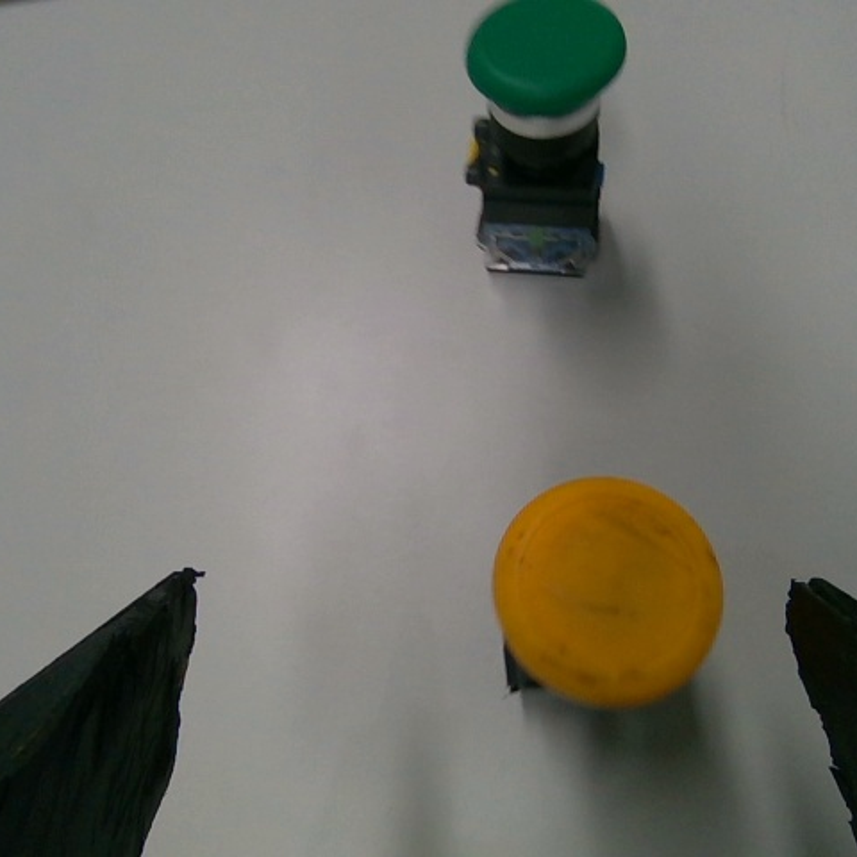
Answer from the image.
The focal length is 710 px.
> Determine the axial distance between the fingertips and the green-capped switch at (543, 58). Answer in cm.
11.7 cm
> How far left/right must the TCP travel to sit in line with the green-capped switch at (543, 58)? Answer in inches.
0.8 in right
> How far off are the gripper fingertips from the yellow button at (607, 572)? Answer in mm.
30 mm
